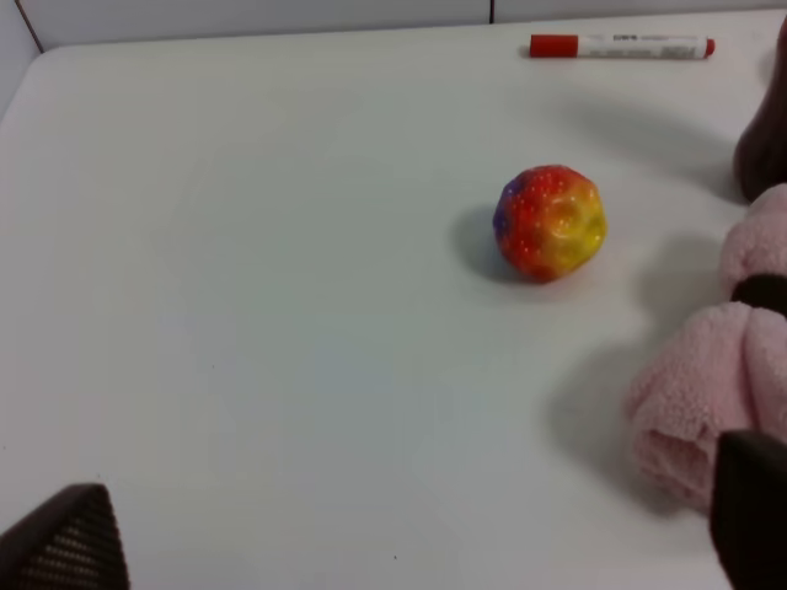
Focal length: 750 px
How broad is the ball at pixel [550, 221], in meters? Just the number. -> 0.065
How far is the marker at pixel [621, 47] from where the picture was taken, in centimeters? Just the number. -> 61.3
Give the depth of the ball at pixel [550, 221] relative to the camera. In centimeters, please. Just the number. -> 43.0
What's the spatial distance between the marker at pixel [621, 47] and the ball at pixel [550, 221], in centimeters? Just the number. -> 26.0
